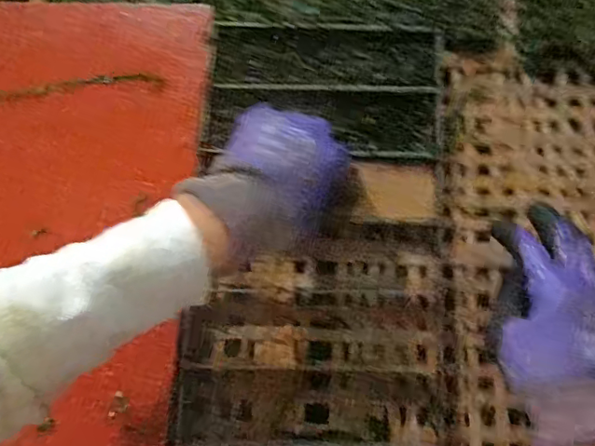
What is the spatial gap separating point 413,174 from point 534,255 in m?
0.123

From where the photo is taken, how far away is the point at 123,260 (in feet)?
0.938

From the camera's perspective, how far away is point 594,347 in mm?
319

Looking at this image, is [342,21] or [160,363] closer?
[160,363]

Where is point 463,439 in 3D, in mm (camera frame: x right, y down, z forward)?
(133, 174, 420)

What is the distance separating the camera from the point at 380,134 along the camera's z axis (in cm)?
44.4

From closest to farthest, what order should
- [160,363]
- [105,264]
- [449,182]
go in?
[105,264] → [160,363] → [449,182]

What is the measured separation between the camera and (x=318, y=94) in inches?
17.77

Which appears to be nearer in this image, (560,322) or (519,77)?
(560,322)

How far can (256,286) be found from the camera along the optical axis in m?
0.440

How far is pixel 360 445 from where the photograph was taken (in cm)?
41.9

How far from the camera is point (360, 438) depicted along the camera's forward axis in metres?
0.420

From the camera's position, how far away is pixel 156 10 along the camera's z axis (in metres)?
0.483

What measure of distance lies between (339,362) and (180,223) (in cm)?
19.8

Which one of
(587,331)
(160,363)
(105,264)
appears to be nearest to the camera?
(105,264)

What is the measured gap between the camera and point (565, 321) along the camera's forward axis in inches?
12.71

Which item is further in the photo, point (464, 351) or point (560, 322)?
point (464, 351)

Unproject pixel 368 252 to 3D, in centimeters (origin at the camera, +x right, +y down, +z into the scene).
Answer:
(6.1, 2.5, 44.5)

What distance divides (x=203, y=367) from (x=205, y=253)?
15.3cm

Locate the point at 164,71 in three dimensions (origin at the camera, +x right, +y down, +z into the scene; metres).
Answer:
(-0.116, -0.133, 0.464)

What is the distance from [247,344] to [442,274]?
0.173m

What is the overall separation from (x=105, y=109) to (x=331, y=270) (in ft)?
0.771

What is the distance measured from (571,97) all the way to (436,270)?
0.209 metres
